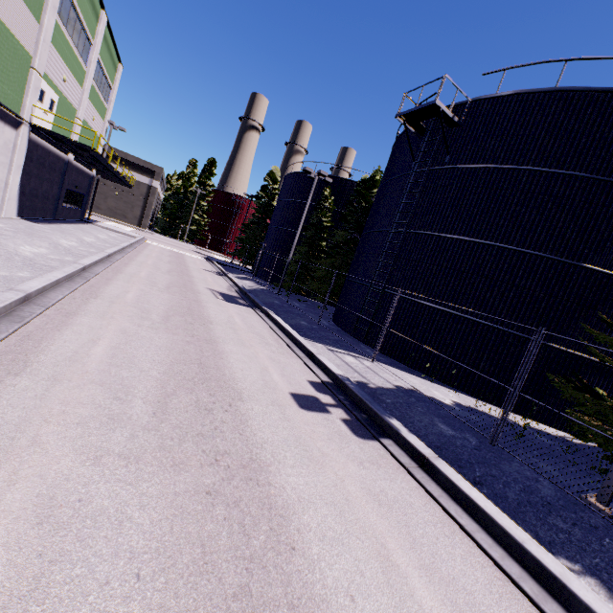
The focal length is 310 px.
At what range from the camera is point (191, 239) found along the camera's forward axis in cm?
5950

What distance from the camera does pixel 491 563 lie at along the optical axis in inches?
153

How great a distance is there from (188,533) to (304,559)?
1.17 m

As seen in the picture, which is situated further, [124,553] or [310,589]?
[310,589]

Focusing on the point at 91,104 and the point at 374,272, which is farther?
the point at 91,104

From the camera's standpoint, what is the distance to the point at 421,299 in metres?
13.9

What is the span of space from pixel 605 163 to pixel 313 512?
49.2ft

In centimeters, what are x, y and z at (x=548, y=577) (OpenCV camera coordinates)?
(294, 328, 372)

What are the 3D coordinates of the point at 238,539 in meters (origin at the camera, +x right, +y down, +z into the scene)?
(-0.68, 2.32, 3.04)

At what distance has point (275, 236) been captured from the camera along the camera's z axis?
3403 cm

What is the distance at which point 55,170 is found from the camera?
69.7 ft

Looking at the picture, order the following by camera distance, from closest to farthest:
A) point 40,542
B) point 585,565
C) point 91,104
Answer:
1. point 40,542
2. point 585,565
3. point 91,104

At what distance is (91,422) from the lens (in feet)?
12.9

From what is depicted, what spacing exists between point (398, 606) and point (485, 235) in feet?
42.6

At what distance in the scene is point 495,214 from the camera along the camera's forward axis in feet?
40.9

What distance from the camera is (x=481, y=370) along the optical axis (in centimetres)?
1233

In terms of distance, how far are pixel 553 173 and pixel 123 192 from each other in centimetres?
5799

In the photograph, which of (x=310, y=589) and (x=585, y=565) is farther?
(x=585, y=565)

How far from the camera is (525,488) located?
6.18 meters

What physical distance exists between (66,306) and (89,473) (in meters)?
5.82

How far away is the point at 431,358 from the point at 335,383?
22.1 ft

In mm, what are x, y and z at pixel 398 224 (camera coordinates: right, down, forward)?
(4754, -4212, 15766)

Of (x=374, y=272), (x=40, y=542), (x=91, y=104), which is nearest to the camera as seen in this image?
(x=40, y=542)
